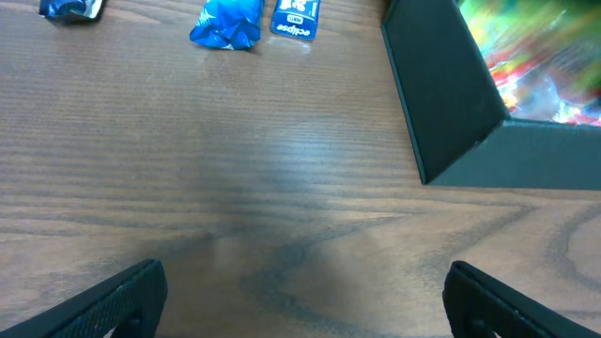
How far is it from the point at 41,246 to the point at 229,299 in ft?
0.344

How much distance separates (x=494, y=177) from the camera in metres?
0.216

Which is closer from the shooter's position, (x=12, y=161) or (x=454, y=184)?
(x=12, y=161)

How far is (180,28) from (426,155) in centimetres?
22.6

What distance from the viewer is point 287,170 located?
21.0 centimetres

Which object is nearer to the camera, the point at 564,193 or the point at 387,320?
the point at 387,320

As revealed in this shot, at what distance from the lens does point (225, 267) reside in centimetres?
17.4

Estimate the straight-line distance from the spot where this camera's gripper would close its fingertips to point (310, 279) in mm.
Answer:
89

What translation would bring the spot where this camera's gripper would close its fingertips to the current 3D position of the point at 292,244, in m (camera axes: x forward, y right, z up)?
(0.091, -0.005, -0.012)

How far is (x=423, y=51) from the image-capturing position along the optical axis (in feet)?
0.763

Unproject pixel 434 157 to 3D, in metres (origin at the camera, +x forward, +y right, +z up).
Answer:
(0.212, 0.092, 0.008)

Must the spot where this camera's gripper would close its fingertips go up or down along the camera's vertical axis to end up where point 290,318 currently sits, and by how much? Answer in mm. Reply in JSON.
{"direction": "down", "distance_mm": 49}

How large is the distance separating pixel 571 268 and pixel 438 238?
101 mm

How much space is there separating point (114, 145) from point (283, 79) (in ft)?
0.435

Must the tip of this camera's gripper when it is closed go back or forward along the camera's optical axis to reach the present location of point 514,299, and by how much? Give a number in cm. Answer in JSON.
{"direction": "back", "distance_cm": 2.7}

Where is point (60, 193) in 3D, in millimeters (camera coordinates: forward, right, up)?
(177, -142, -15)

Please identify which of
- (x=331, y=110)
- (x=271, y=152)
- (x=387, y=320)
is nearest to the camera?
(x=387, y=320)

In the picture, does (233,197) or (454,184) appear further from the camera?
(454,184)

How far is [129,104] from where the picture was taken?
21.3cm

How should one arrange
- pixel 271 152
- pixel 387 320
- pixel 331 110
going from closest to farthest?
1. pixel 387 320
2. pixel 271 152
3. pixel 331 110

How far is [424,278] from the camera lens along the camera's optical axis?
0.191 meters

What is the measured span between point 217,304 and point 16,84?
0.202 m

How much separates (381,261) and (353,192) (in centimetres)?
4.8

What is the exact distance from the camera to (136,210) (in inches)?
7.08

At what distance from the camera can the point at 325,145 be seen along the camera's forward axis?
226 mm

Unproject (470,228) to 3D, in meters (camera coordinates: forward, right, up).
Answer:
(0.214, 0.119, -0.042)

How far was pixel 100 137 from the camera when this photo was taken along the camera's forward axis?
198 millimetres
